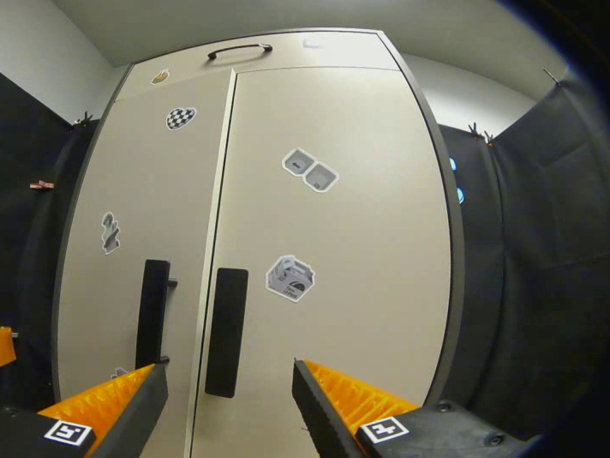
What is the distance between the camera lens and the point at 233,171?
30.3 cm

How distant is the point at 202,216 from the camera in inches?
11.11

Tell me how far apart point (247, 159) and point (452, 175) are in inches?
9.71

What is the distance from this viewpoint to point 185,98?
1.111 ft

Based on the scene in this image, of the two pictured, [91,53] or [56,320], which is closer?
[56,320]

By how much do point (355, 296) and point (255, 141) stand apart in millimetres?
226

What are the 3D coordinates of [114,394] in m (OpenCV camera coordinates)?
(-0.077, 0.084, 0.077)

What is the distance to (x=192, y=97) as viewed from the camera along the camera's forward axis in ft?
1.113

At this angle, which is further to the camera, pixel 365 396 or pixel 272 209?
pixel 272 209

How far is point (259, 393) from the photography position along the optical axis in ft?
0.764

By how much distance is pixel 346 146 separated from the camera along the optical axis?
305 millimetres

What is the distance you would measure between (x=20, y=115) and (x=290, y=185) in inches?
40.65

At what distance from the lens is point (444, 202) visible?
280 mm

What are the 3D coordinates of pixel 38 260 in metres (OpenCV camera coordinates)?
(-0.855, 0.109, 0.573)

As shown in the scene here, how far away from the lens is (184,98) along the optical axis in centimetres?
33.9

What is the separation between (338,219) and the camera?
280 mm

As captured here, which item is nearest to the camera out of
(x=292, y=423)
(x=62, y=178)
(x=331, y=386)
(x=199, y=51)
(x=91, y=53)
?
(x=331, y=386)

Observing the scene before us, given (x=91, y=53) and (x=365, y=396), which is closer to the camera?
(x=365, y=396)

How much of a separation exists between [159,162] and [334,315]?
29.3cm

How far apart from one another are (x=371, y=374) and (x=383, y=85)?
0.400 metres

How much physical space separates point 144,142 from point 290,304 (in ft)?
1.021

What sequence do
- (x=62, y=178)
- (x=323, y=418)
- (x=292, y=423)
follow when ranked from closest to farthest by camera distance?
(x=323, y=418)
(x=292, y=423)
(x=62, y=178)

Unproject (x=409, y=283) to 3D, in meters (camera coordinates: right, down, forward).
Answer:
(0.108, 0.059, 0.259)
